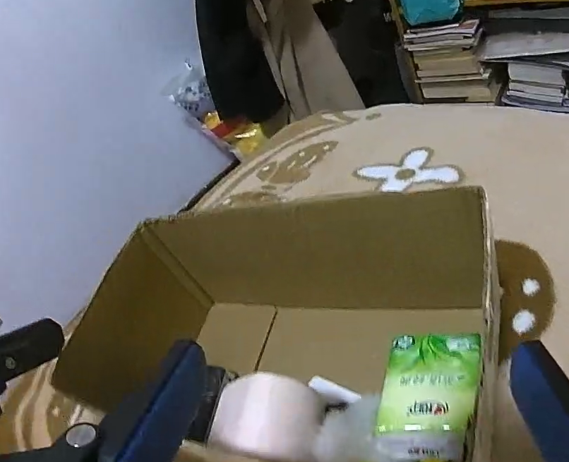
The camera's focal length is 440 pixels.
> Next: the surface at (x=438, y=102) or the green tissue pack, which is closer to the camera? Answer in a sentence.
Pretty sure it's the green tissue pack.
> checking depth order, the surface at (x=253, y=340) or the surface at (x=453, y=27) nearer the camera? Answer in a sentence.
That would be the surface at (x=253, y=340).
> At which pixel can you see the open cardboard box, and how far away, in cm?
(x=304, y=254), 28.2 centimetres
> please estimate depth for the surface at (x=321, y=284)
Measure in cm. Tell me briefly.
30.1 centimetres.
